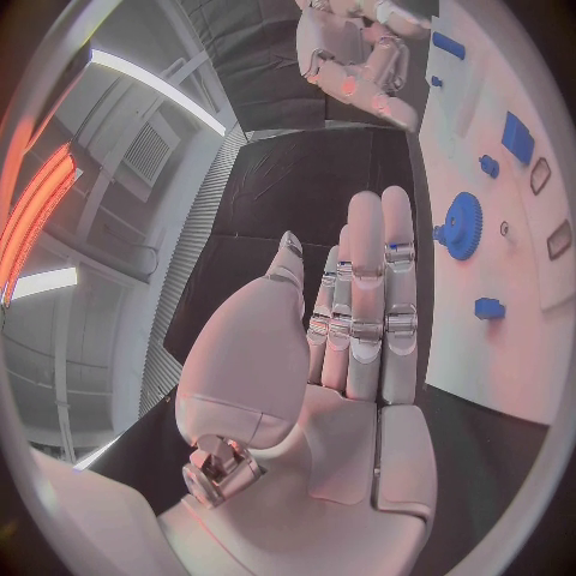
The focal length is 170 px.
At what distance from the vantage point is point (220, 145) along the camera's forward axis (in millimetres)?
1515

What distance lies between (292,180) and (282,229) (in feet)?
0.962

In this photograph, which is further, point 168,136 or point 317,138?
point 168,136

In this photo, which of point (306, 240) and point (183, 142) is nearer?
point (306, 240)

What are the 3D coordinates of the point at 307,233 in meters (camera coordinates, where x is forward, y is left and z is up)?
(0.808, -0.084, 0.232)

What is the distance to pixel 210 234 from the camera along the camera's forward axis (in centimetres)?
108.9

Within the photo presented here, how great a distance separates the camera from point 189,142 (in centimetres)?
141.2

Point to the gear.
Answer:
[460,223]

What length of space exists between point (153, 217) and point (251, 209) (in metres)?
1.283

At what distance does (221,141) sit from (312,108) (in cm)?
121.5

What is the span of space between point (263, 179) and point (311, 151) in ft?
1.184

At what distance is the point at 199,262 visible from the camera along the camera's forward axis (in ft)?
3.465

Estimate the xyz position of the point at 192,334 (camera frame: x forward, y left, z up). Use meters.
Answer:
(0.898, 0.622, -0.223)

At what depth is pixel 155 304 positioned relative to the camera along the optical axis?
1.221 m

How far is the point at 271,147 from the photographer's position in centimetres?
108.3

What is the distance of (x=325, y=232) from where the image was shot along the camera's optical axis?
2.547 ft

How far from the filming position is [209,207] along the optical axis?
124.3cm

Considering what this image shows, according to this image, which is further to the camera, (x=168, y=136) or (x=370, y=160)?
(x=168, y=136)
